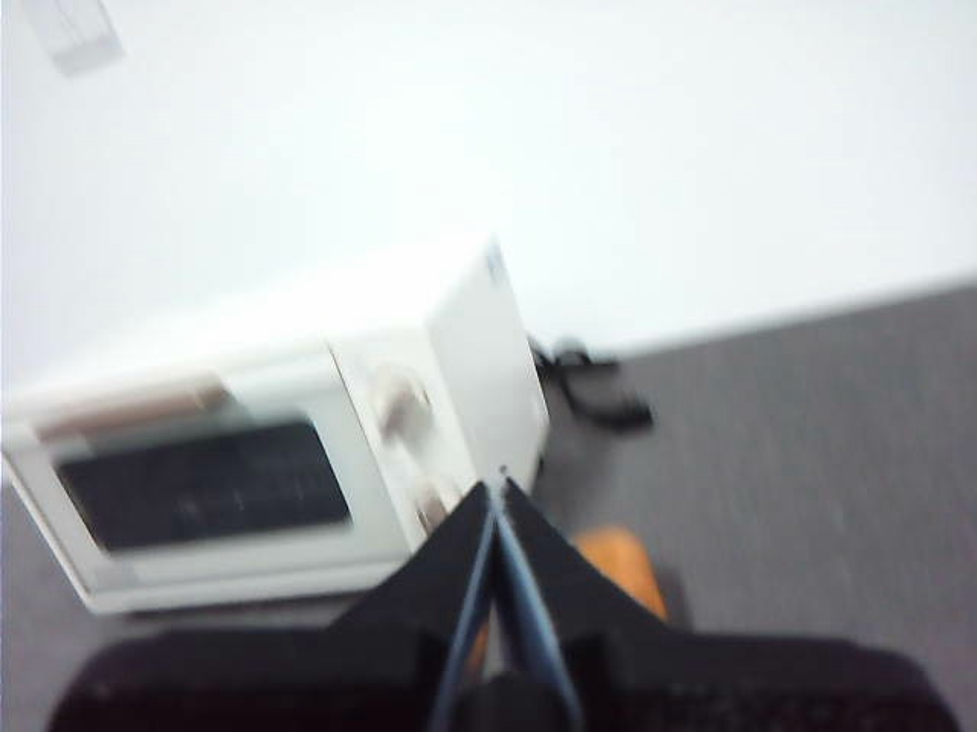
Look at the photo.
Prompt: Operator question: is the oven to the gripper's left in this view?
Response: yes

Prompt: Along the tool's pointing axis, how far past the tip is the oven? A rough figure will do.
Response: roughly 0.29 m

